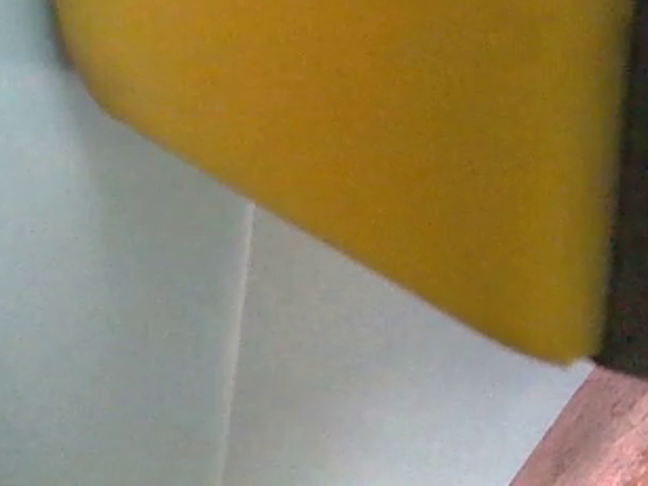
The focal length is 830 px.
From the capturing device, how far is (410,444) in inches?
3.83

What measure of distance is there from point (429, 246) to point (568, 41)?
0.43 inches

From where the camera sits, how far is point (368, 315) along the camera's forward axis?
0.287 feet

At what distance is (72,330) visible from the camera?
6.4 centimetres

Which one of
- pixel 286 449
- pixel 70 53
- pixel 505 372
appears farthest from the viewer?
pixel 505 372

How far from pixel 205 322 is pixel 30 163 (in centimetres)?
2.1

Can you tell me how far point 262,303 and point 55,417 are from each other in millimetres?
22

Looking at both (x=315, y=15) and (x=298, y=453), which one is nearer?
(x=315, y=15)

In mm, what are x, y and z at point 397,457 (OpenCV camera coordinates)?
(9, 25, 96)

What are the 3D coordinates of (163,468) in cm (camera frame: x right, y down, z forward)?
(-1.5, 2.0, 7.3)

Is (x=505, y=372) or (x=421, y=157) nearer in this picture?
(x=421, y=157)

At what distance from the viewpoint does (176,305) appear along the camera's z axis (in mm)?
71

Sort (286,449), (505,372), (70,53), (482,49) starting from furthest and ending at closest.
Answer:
(505,372)
(286,449)
(70,53)
(482,49)

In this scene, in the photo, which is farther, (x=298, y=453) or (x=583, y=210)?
(x=298, y=453)

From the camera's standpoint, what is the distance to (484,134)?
0.114 feet

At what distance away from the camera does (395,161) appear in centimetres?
3.8

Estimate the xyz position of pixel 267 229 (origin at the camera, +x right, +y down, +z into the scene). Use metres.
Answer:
(-0.005, -0.001, 0.076)

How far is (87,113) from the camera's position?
0.062 m

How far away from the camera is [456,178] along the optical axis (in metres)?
0.036

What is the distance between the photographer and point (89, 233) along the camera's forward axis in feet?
0.209

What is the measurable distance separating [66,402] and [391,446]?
0.043 metres
